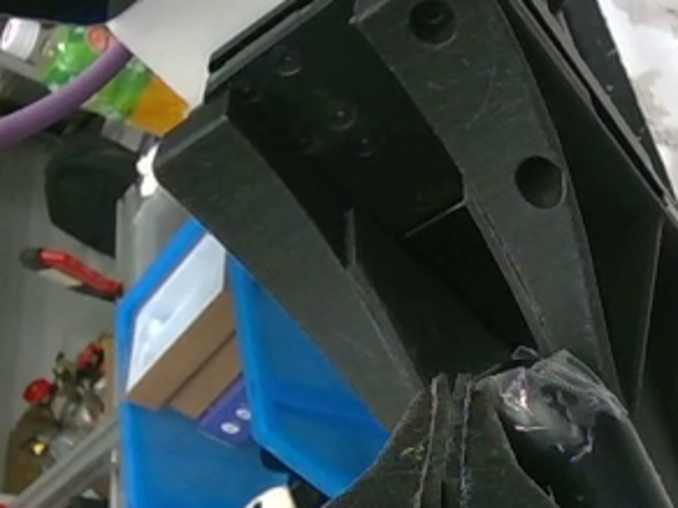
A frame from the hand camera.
- pixel (581, 100) distance from viewpoint: 6.6 inches.
- pixel (140, 356) range from camera: 25.6 inches.
- true distance pixel (637, 12) to pixel (623, 418): 17.4 inches.
- farther object (pixel (107, 223) | pixel (674, 302)): Pixel (107, 223).
- camera depth of pixel (623, 418): 5.5 inches.
